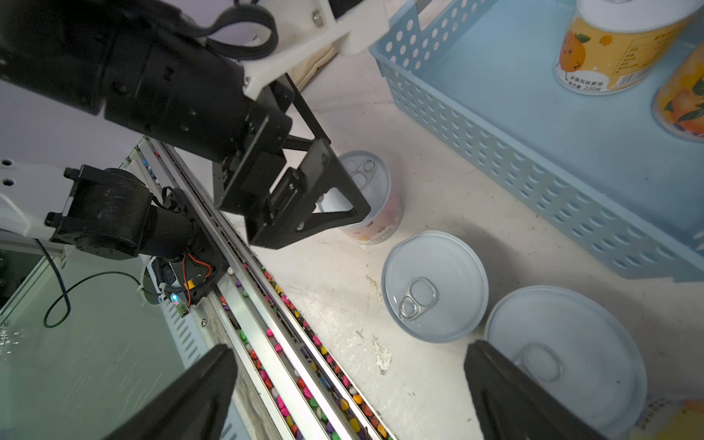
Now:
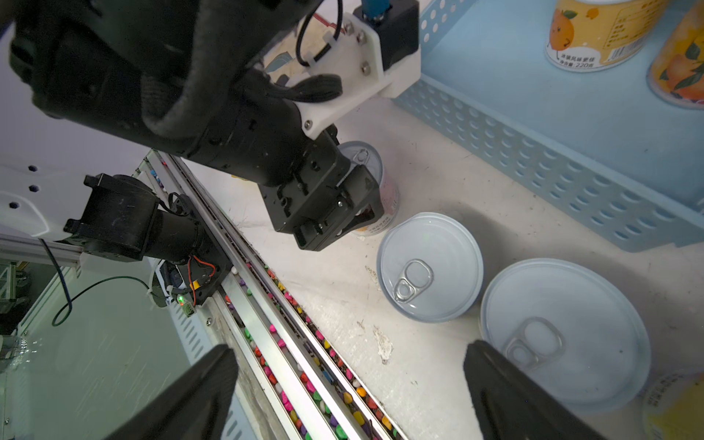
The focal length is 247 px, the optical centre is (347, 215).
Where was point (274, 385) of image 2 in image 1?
[270, 389]
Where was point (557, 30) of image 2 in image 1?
[568, 52]
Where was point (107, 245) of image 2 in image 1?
[100, 244]
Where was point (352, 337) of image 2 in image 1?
[351, 346]
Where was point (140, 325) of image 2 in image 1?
[131, 321]
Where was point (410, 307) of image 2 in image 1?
[414, 325]
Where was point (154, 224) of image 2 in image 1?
[148, 220]
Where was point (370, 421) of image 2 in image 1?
[365, 429]
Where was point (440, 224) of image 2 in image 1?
[447, 243]
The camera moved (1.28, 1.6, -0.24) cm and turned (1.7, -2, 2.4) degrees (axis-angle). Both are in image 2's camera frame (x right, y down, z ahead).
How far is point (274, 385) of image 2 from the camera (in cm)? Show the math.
Same point in image 1: (270, 389)
Lens distortion: small, but non-square pixels can throw off triangulation
Depth by eye ~ 27.0 cm
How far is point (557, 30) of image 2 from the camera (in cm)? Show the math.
Same point in image 1: (568, 52)
Lens distortion: small, but non-square pixels can throw off triangulation
Depth by eye ~ 22.6 cm
